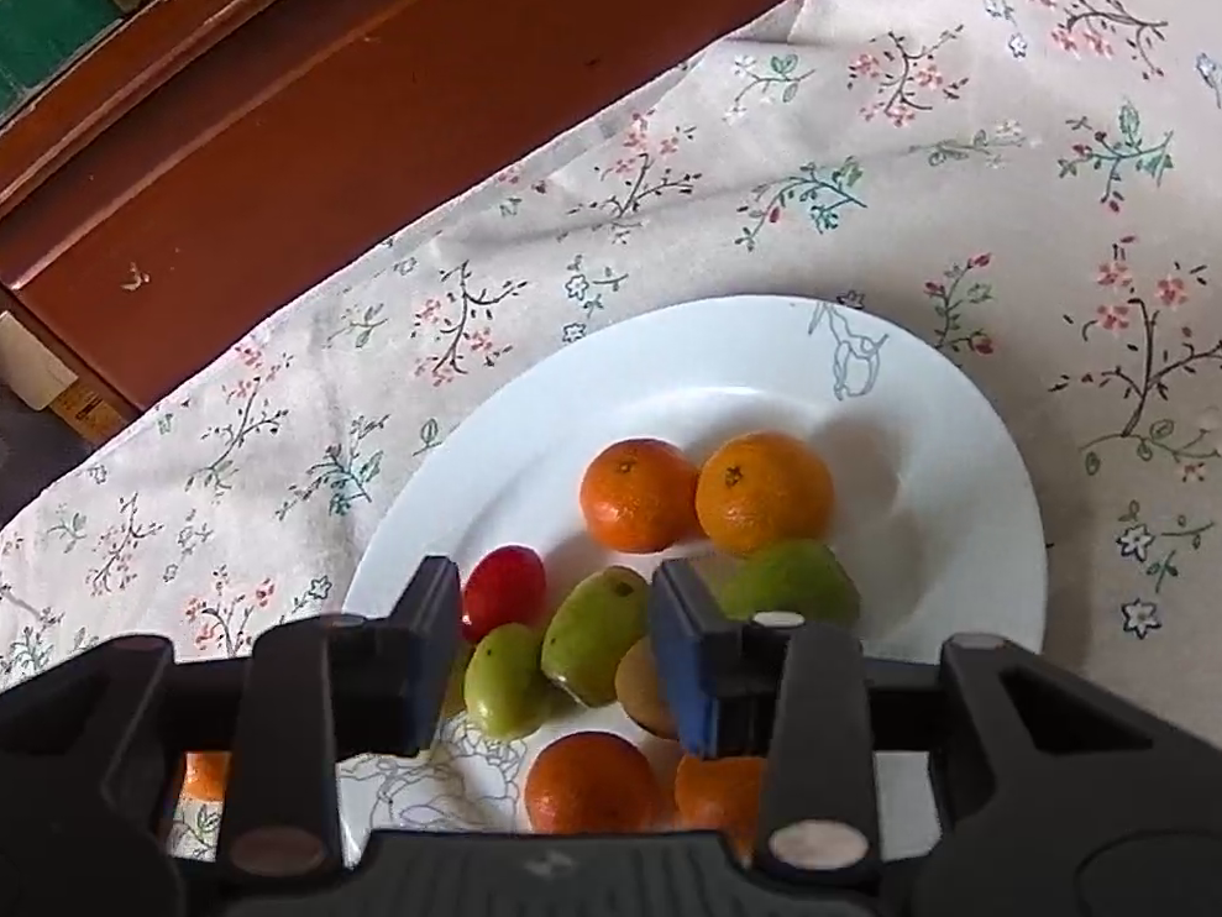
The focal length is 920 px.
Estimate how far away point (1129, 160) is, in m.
0.24
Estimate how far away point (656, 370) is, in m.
0.29
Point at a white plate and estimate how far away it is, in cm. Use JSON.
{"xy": [929, 398], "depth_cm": 22.5}
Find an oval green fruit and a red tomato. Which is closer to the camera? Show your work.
Oval green fruit: pixel (594, 632), depth: about 21.7 cm
Red tomato: pixel (504, 585), depth: about 25.0 cm
Comparison: 21.7 < 25.0
Answer: oval green fruit
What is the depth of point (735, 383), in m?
0.27
